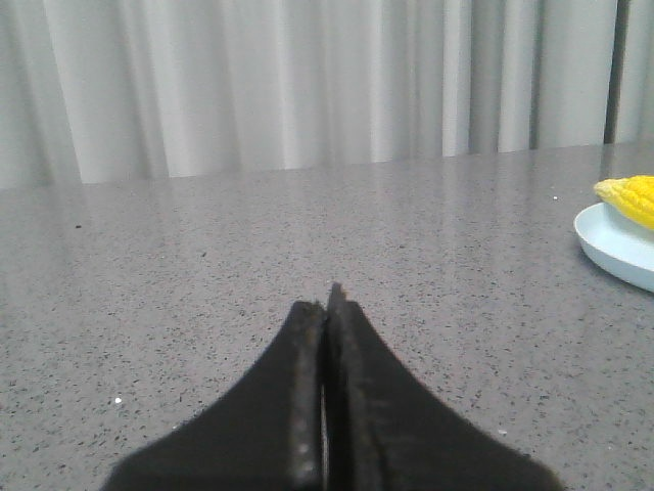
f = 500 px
Behind pixel x=2, y=329, at a greater camera distance, sits pixel x=480, y=133, by 42.8 cm.
Pixel x=21, y=447 has a depth from the camera of 23.7 cm.
Looking through the camera, pixel x=52, y=241 is about 51.2 cm away.
